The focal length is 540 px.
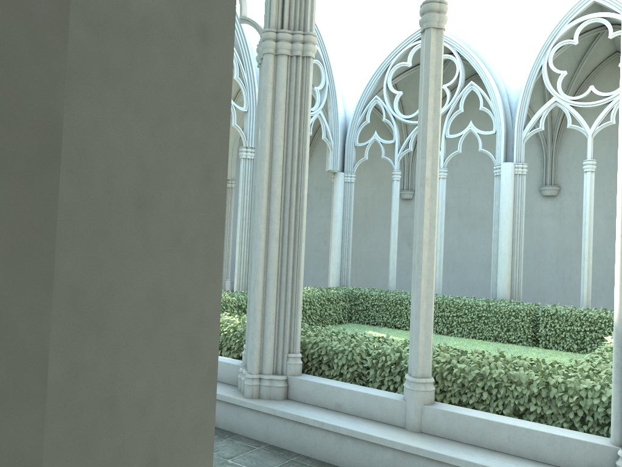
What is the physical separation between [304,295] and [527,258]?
7.94 meters

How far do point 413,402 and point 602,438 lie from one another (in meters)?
1.40

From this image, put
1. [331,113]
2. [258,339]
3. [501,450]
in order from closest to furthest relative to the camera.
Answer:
[501,450]
[258,339]
[331,113]

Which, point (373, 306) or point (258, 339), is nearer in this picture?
point (258, 339)

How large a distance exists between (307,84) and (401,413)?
10.8 feet

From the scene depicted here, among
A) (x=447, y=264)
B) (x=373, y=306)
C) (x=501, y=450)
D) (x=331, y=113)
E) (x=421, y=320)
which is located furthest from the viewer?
(x=447, y=264)

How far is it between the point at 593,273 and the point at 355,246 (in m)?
7.85

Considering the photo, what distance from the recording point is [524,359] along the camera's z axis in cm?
513

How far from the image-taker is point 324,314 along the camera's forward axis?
12890 mm

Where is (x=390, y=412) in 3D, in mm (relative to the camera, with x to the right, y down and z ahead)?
(697, 1562, 4703)

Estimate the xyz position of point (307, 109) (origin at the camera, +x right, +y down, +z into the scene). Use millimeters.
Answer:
(-34, -1268, 5501)

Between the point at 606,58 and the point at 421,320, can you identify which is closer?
the point at 421,320

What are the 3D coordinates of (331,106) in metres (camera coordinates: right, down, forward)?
(0.55, -3.43, 14.53)

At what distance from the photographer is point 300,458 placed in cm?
476

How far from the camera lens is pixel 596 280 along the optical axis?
595 inches

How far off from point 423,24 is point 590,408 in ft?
11.4

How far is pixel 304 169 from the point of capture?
5484mm

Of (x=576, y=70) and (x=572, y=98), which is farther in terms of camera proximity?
(x=576, y=70)

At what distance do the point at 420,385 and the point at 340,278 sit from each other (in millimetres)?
10437

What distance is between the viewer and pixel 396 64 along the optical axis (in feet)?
47.8

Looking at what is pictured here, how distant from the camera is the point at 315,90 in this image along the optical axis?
1398cm

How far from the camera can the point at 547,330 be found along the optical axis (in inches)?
428

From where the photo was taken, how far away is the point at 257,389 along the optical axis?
5338 millimetres
